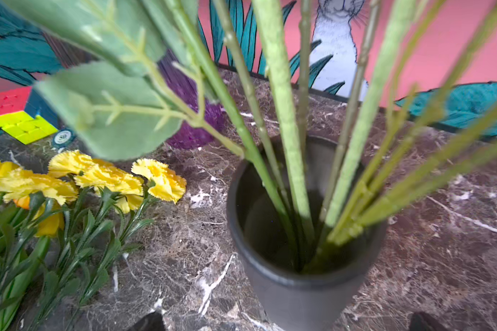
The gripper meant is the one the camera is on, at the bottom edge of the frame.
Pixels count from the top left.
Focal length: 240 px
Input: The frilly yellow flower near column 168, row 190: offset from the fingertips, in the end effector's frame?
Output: left 150 mm / down 56 mm / forward 211 mm
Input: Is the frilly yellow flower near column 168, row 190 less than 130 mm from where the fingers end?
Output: no
